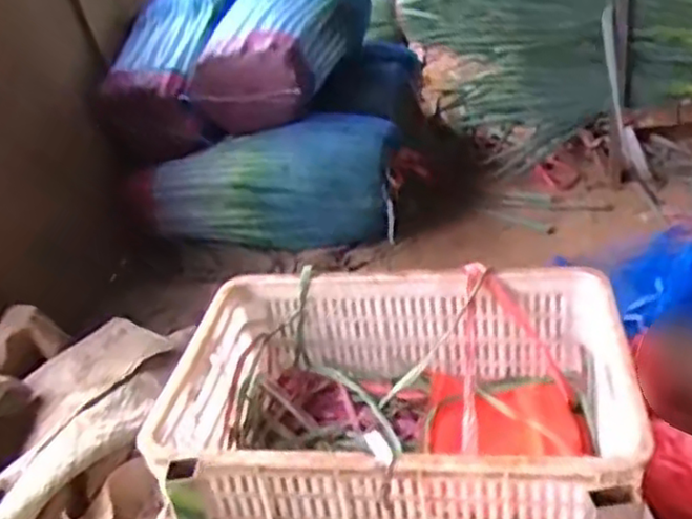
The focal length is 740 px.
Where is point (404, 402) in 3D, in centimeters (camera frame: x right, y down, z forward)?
(8.0, 19.5, 101.3)

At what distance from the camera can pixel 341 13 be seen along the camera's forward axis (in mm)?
1720

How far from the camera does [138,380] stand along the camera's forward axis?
44.92 inches

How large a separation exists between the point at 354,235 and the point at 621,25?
2.338ft

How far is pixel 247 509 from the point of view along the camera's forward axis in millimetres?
803

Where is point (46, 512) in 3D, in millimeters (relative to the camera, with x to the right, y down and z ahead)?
(-399, 336, 993)

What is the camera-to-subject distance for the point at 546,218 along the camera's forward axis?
158.9 cm

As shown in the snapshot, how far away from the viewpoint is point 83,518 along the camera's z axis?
3.357 feet

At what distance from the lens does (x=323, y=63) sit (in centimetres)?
169.0

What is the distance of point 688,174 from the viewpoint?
171.7cm

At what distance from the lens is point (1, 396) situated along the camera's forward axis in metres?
1.116

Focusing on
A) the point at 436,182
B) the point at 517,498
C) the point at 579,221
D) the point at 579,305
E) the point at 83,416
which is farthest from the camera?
the point at 436,182

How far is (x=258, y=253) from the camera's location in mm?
1684

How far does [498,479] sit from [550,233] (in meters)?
0.918

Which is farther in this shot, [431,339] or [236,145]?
[236,145]

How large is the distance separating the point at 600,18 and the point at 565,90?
0.597 feet

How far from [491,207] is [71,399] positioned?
92.2cm

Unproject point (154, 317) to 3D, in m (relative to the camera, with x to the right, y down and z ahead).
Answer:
(-0.418, 0.127, 1.629)

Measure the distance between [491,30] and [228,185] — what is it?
2.188 feet

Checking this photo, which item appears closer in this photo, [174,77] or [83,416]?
[83,416]

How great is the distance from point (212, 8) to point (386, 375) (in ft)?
3.540

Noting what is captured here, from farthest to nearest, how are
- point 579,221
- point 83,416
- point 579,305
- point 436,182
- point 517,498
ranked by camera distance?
1. point 436,182
2. point 579,221
3. point 83,416
4. point 579,305
5. point 517,498

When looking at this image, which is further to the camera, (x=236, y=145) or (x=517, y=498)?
(x=236, y=145)
